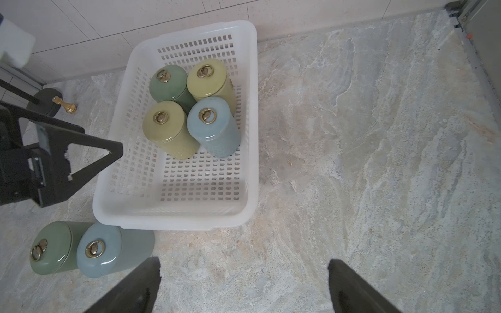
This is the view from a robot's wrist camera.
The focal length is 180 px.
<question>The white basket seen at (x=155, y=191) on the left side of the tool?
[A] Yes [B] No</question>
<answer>[A] Yes</answer>
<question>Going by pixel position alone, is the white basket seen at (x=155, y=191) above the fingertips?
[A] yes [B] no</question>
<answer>[A] yes</answer>
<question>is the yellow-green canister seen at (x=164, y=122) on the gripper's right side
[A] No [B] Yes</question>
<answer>[A] No</answer>
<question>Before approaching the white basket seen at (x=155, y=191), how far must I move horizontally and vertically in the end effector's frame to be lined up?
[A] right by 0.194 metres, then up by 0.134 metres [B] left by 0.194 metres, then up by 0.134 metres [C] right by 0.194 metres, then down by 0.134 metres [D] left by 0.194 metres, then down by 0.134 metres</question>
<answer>[D] left by 0.194 metres, then down by 0.134 metres</answer>
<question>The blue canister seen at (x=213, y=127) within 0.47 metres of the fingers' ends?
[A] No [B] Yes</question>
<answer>[B] Yes</answer>
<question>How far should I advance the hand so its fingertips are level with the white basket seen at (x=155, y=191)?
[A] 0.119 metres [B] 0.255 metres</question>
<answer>[B] 0.255 metres</answer>
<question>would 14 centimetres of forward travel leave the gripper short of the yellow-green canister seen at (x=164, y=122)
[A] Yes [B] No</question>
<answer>[A] Yes</answer>
